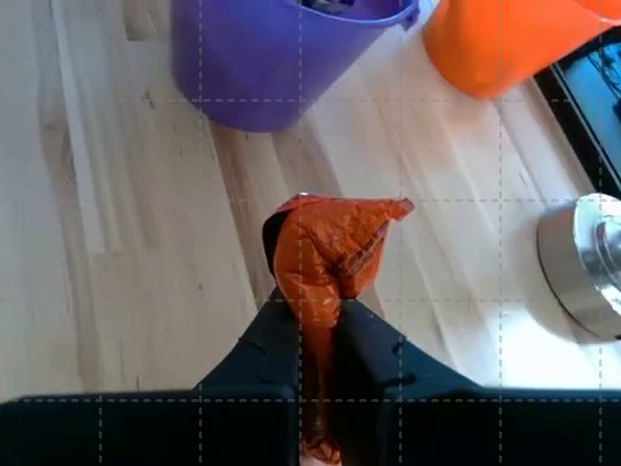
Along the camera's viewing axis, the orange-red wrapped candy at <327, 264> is 3.2 inches out.
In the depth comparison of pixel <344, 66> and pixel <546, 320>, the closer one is pixel <344, 66>.
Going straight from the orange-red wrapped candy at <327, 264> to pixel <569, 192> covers 17.8 inches.
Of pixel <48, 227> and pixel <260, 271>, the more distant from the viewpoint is pixel <260, 271>.
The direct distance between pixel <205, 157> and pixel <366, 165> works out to 5.1 inches.
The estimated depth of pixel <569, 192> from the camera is 17.7 inches.
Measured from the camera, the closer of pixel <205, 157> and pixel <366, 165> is pixel <205, 157>.
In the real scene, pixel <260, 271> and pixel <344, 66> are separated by 5.2 inches, point to point.
